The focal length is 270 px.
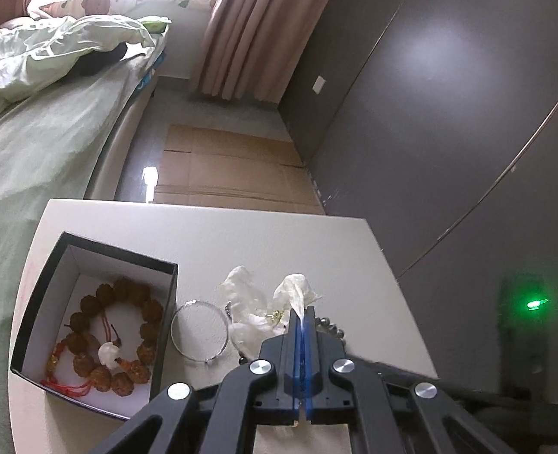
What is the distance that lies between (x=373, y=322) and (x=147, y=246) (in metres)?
0.258

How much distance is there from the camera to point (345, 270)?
31.2 centimetres

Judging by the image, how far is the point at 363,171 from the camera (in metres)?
0.913

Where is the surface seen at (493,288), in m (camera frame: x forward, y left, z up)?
(0.443, -0.484, -0.132)

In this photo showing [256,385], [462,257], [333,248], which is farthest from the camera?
[462,257]

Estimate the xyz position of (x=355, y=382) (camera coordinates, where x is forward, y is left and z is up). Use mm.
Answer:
(65, -21, -45)

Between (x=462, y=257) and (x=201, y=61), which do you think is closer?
(x=462, y=257)

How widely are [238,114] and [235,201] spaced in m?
0.766

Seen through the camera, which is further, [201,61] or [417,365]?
[201,61]

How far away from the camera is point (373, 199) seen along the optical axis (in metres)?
0.857

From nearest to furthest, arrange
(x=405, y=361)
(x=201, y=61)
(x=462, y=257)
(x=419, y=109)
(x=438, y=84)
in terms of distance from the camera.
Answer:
1. (x=405, y=361)
2. (x=462, y=257)
3. (x=438, y=84)
4. (x=419, y=109)
5. (x=201, y=61)

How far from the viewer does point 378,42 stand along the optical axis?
82.4cm

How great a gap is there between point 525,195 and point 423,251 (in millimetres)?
332

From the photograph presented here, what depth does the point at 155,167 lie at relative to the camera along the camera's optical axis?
0.965 m

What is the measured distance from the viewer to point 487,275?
1.518 feet

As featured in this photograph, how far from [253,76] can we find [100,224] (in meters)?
1.510

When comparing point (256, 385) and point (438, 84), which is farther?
point (438, 84)

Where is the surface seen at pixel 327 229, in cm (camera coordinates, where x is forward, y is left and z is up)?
(35.1, -6.5, -0.3)

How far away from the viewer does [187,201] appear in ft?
2.969

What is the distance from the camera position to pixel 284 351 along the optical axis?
8.8 centimetres

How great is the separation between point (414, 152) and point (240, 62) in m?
1.134

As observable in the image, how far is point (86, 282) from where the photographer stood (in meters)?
0.190

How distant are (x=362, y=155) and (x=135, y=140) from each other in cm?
96.9
